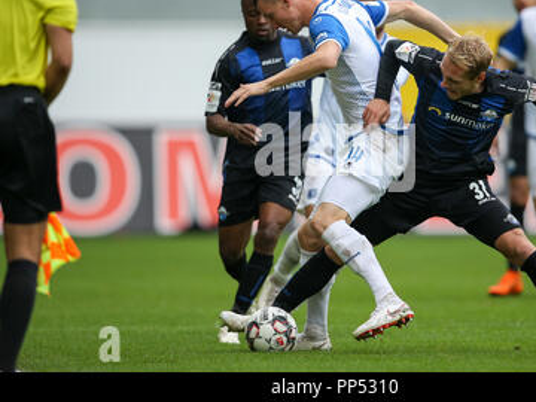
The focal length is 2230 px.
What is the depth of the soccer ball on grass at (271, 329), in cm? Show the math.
Edge pixels: (244, 330), (297, 329)
Real size ≈ 30.6 cm
Apparent size = √((297 − 244)² + (330 − 329)²) = 53 px
Depth = focal length × real size ÷ apparent size = 2230 × 30.6 ÷ 53 = 1287.5 cm
